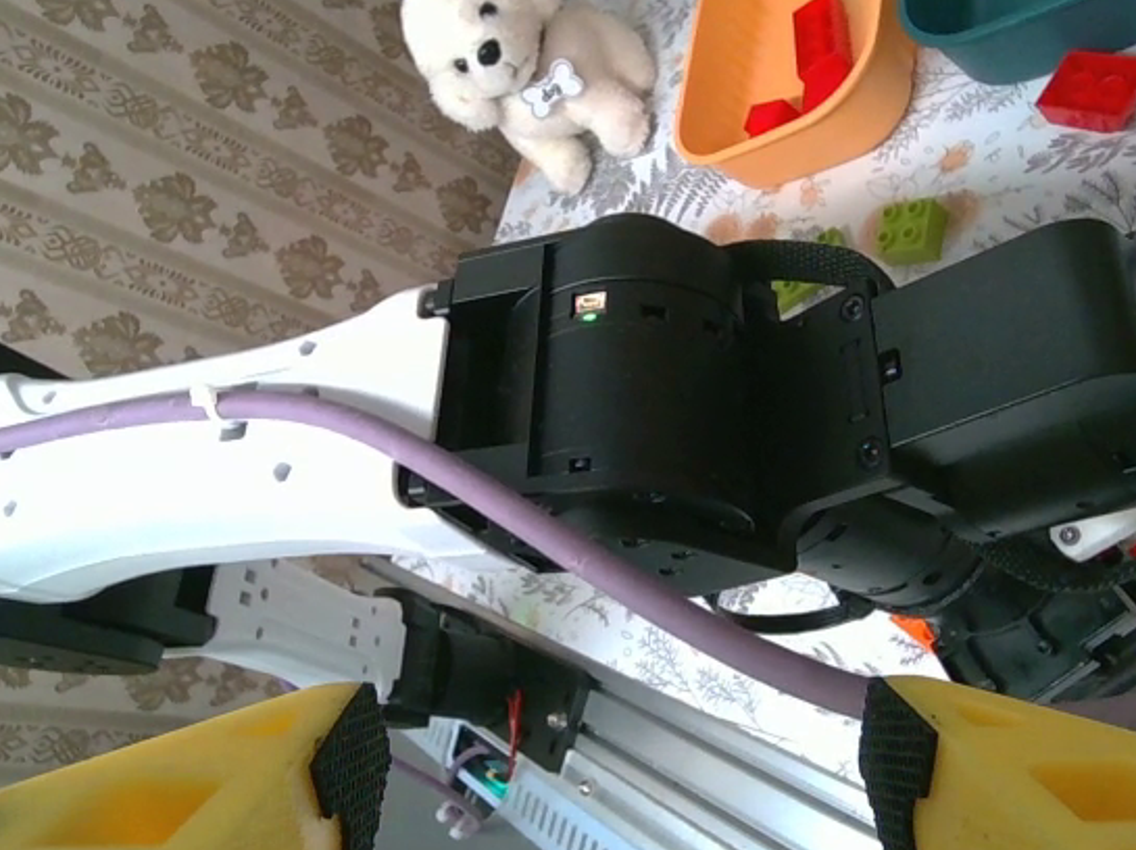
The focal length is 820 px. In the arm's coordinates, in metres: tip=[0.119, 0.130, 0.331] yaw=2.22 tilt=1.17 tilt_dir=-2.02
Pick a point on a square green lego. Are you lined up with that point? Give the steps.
Square green lego: at (911, 228)
Going straight down, the gripper lands: right of the image
Offset right in the image ≈ -0.067 m
Offset up in the image ≈ 0.298 m
Image right, in the arm's axes = (cos(yaw), sin(yaw)) = (cos(2.22), sin(2.22)) = (-0.605, 0.797)
Image up, in the arm's axes = (-sin(yaw), cos(yaw)) = (-0.797, -0.605)
Move = offset right · image right + offset up · image up = -0.067 · (-0.605, 0.797) + 0.298 · (-0.797, -0.605) = (-0.197, -0.234) m
Target = tip + move = (0.119, 0.130) + (-0.197, -0.234) = (-0.078, -0.104) m
Distance to move = √((-0.197)² + (-0.234)²) = 0.306 m
Lined up (within 0.02 m)? 0.306 ≥ 0.02, so no
